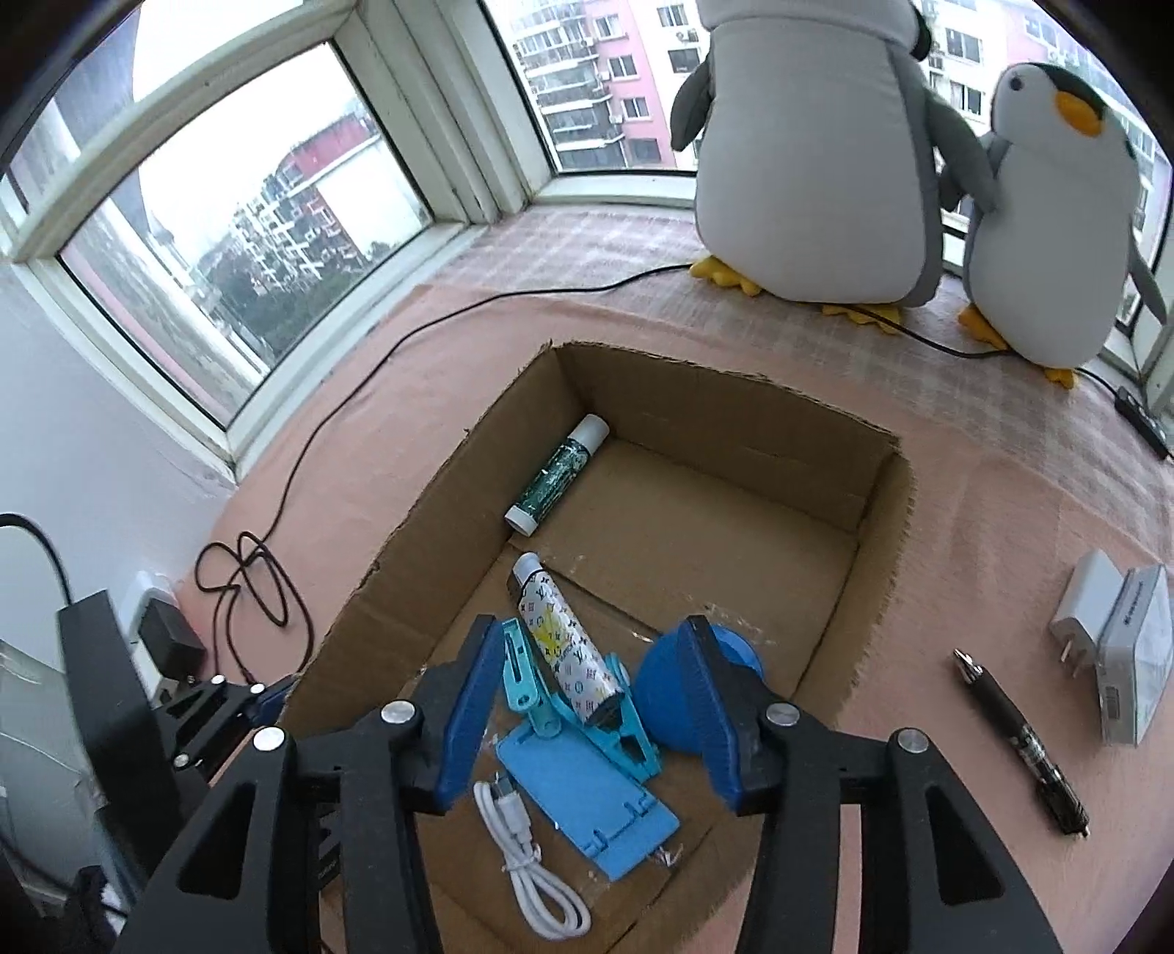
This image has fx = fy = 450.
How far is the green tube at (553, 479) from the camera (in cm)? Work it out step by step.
Real size ≈ 7.3 cm
Edge pixels: (513, 530), (602, 419)
Apparent size = √((602 − 513)² + (530 − 419)²) = 142 px
Distance from the camera = focal length × real size / apparent size = 450 × 7.3 / 142 = 23.1 cm
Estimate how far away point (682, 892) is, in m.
0.114
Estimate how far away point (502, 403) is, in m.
0.197
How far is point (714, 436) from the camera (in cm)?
19.5
